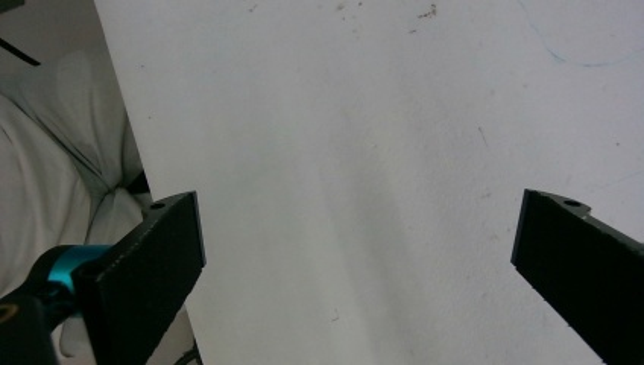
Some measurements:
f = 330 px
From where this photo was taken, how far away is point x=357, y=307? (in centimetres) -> 22.4cm
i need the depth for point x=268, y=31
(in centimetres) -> 25.0cm
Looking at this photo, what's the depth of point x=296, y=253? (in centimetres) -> 23.2cm
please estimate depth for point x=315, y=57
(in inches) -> 9.6in
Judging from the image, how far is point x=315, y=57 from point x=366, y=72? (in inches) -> 1.6in
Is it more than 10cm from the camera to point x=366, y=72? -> yes
